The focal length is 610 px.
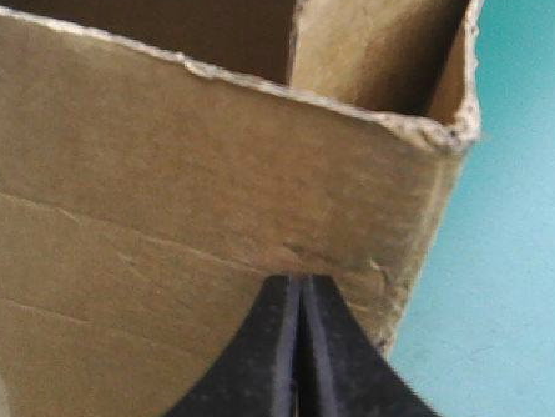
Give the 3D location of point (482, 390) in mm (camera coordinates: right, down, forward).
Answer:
(88, 78, 273)

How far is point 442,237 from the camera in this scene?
322 mm

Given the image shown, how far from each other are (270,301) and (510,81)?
1.133 ft

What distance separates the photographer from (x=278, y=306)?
0.105 metres

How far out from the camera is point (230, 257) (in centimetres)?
12.8

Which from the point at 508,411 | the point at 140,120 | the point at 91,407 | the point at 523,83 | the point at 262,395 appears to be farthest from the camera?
the point at 523,83

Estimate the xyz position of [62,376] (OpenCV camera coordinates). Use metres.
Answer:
(-0.060, 0.046, 0.179)

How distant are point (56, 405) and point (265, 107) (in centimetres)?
13.2

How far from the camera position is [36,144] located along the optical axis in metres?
0.125

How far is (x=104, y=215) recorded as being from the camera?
0.132 metres

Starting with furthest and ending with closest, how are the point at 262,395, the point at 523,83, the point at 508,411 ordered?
the point at 523,83 > the point at 508,411 > the point at 262,395

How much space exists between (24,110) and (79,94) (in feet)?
0.046

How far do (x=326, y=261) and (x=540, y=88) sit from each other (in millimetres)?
332

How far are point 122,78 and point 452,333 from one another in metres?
0.225

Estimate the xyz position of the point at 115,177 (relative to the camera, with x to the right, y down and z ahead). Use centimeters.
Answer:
(-3.2, -0.6, 12.4)

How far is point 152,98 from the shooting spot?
0.360 feet

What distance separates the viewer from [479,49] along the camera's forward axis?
0.419 meters

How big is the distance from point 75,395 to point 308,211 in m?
0.108

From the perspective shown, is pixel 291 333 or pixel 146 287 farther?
pixel 146 287

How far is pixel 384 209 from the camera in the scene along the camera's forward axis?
0.357 ft

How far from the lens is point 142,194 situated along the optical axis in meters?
0.125

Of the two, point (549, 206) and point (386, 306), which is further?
point (549, 206)

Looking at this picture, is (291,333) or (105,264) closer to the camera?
(291,333)
